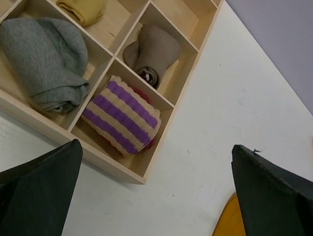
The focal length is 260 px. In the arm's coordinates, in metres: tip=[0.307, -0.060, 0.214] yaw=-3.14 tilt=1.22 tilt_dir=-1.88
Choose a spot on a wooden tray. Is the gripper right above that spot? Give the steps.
Wooden tray: at (128, 170)
Going straight down, the gripper lands at: (48, 161)
Offset right in the picture: about 0.077 m
Offset up in the picture: about -0.008 m
Picture right, in the arm's axes = (cos(yaw), sin(yaw)) = (cos(-3.14), sin(-3.14)) = (-1.000, -0.002)
Picture up, in the arm's axes = (-sin(yaw), cos(yaw)) = (0.002, -1.000)
Move = offset right * picture right + offset up * picture up = 0.077 * (-1.000, -0.002) + (-0.008) * (0.002, -1.000) = (-0.077, 0.008) m
New position = tip + move = (0.307, -0.060) + (-0.077, 0.008) = (0.230, -0.052) m
Length of the move = sqrt((-0.077)^2 + 0.008^2) = 0.077 m
Lined up (within 0.02 m)? 0.077 >= 0.02, so no
